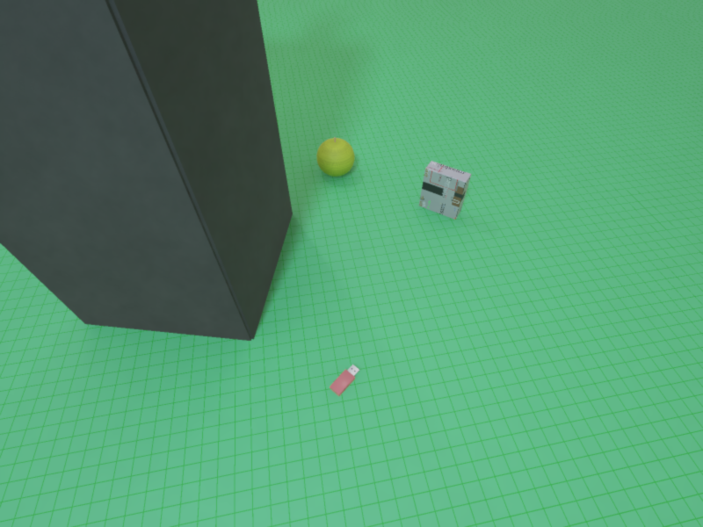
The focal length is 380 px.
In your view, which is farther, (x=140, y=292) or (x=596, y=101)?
(x=596, y=101)

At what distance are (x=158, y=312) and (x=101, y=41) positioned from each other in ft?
1.169

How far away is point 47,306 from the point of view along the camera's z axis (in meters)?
0.593

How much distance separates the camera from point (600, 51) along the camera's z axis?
1186 millimetres

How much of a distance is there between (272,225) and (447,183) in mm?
308

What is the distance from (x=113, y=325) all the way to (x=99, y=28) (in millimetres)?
446

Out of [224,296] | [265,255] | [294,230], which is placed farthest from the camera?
[294,230]

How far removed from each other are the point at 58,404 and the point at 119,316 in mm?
127

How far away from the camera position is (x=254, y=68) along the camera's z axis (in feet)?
1.532

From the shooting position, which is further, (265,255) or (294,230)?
(294,230)

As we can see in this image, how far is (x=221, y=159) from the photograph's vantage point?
0.398 meters

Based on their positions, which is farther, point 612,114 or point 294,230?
point 612,114

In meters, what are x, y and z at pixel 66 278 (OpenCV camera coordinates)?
(-0.356, 0.019, 0.478)

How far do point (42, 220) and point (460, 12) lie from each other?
5.002 ft

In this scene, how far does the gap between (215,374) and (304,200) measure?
1.206 ft

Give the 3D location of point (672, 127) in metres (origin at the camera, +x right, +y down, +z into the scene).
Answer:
(0.763, -0.322, 0.908)

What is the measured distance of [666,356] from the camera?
0.535 meters

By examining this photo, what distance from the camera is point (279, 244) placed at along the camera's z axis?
646 mm

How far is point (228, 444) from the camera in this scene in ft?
1.520

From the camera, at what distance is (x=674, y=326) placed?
56.5 centimetres

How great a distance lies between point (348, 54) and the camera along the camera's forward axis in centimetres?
117.8

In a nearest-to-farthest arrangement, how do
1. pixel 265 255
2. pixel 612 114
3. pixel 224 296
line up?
1. pixel 224 296
2. pixel 265 255
3. pixel 612 114

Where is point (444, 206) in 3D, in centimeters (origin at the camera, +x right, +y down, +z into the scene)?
(17.1, -10.4, 70.4)
